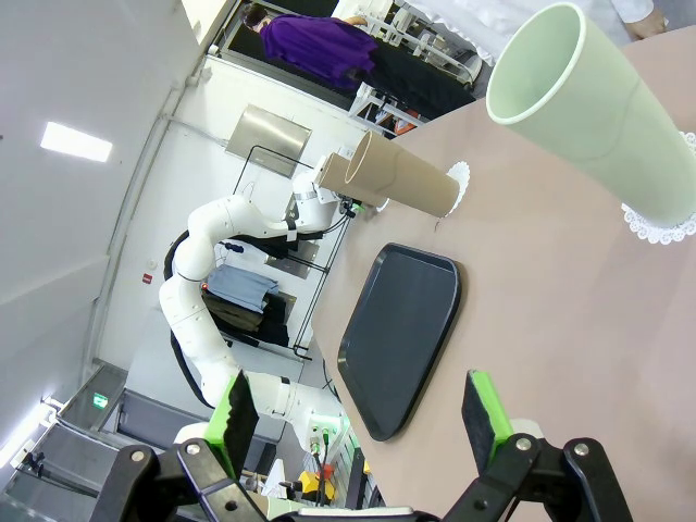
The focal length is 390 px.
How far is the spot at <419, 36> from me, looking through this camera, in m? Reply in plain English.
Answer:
The estimated depth of the spot at <419, 36> from the camera is 2.92 m.
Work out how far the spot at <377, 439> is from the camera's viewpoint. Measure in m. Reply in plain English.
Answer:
The distance from the camera to the spot at <377, 439> is 0.49 m.
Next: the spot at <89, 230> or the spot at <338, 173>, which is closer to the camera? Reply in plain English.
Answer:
Weighing the spot at <89, 230> against the spot at <338, 173> for camera distance, the nearer is the spot at <338, 173>.
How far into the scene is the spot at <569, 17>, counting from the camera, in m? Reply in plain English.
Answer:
Looking through the camera, the spot at <569, 17> is about 0.17 m away.
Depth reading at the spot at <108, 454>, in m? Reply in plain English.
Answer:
Seen from the camera, the spot at <108, 454> lies at a depth of 2.83 m.
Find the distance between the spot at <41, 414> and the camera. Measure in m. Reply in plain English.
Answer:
By my estimate, the spot at <41, 414> is 2.74 m from the camera.
